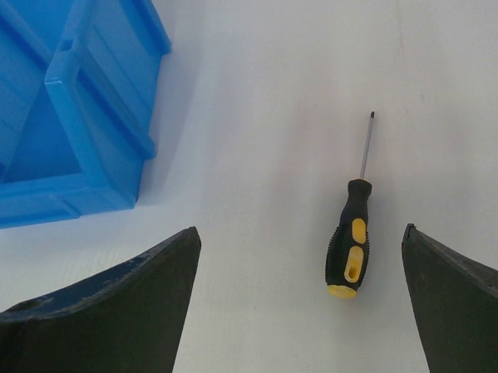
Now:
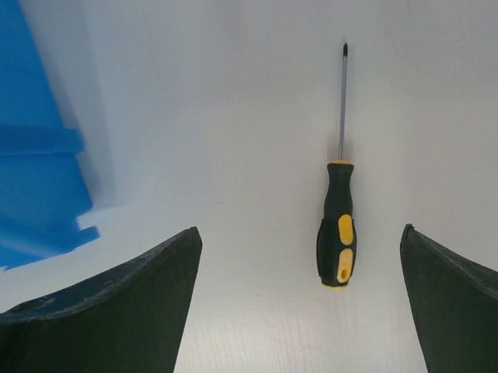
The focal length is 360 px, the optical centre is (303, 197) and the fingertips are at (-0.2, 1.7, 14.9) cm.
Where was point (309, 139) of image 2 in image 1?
[336, 168]
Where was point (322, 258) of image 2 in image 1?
[331, 258]
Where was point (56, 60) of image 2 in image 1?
[164, 106]
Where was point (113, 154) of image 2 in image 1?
[172, 166]
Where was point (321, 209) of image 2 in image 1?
[337, 219]
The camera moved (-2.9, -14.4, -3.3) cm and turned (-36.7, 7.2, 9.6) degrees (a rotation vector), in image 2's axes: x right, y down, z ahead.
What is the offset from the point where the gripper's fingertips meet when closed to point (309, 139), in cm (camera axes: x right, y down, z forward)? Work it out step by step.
In image 1: (336, 168)
Lens distortion: small
Corrected for the turn = (336, 168) rotated by (36.7, -7.2, -9.6) degrees = (261, -121)
Disparity in y = -121 - 139 = -260 px
Pixels from centre = -121 - 197 = -318 px
Depth = (focal length * move down - pixels from centre * move ahead) / disparity = (360 * (-14.4) - (-318) * (-3.3)) / (-260) = (-5184 - 1049.4) / (-260) = -6233.4 / (-260) = 24.0 cm
Right of the camera = (x - centre x) * depth / focal length = (309 - 303) * 24.0 / 360 = 0.4 cm
Down from the camera = (y - centre y) * depth / focal length = (139 - 197) * 24.0 / 360 = -3.9 cm
Offset = (right, down, depth) - fingertips = (0.4, -3.9, 24.0) - (-0.2, 1.7, 14.9) = (0.6, -5.6, 9.1) cm
Between the fingers? no
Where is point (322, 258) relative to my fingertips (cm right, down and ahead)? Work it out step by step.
In image 1: (331, 258)
Lens distortion: small
Corrected for the turn = (331, 258) rotated by (36.7, -7.2, -9.6) degrees = (274, 12)
Disparity in y = 12 - 258 = -246 px
Pixels from centre = 12 - 197 = -185 px
Depth = (focal length * move down - pixels from centre * move ahead) / disparity = (360 * (-14.4) - (-185) * (-3.3)) / (-246) = (-5184 - 610.5) / (-246) = -5794.5 / (-246) = 23.6 cm
Right of the camera = (x - centre x) * depth / focal length = (322 - 303) * 23.6 / 360 = 1.2 cm
Down from the camera = (y - centre y) * depth / focal length = (258 - 197) * 23.6 / 360 = 4.0 cm
Offset = (right, down, depth) - fingertips = (1.2, 4.0, 23.6) - (-0.2, 1.7, 14.9) = (1.4, 2.3, 8.7) cm
Between the fingers? no
